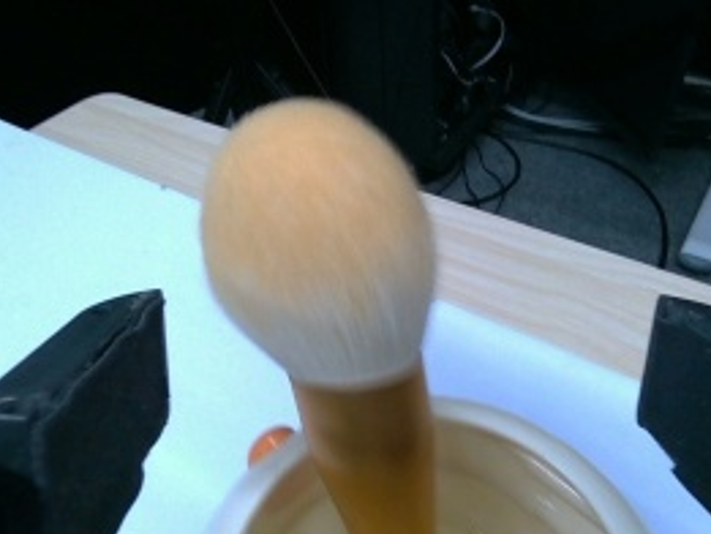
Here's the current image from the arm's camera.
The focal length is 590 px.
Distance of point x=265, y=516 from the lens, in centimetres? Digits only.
13.0

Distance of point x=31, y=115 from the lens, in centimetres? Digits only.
110.9

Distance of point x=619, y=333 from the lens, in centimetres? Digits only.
28.2

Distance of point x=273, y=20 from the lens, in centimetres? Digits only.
122.9

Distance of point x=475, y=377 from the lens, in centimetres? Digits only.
25.7

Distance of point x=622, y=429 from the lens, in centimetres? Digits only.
23.5

